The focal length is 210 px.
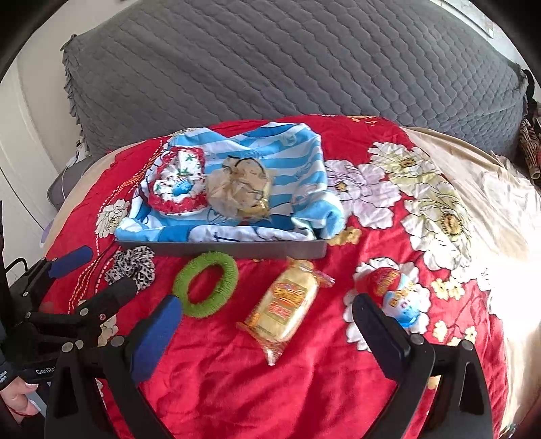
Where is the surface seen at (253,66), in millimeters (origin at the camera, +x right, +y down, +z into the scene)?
(-44, -466, 429)

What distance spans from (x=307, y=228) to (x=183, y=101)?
57.6 centimetres

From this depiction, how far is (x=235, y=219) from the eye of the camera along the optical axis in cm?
27.2

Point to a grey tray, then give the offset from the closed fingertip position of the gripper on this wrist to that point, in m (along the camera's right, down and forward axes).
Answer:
(237, 250), offset (-0.037, -0.020, 0.101)

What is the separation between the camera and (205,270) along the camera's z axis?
240mm

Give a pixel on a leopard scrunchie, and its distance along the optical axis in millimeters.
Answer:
(134,265), 232 millimeters

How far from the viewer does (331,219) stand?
19.1 centimetres

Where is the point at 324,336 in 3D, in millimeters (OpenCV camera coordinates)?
(53, 96, 177)

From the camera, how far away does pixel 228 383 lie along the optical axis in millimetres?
160

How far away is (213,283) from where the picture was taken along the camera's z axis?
22.9 centimetres

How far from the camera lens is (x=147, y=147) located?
459mm

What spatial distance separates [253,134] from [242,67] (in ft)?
1.017

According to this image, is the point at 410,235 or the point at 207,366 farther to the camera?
the point at 410,235

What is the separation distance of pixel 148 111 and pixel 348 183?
0.632 meters

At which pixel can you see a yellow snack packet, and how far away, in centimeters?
[287, 309], 17.8 centimeters

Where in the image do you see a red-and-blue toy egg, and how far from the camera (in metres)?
(394, 292), 0.157 metres

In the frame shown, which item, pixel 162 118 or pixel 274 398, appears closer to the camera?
pixel 274 398

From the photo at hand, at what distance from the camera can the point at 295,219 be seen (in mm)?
197

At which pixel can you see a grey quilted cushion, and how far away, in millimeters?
(287, 68), 428 millimeters

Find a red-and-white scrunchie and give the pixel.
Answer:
(179,189)

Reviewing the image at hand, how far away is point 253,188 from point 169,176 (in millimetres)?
142

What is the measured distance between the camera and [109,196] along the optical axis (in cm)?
34.6

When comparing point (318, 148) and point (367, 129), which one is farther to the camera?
point (367, 129)
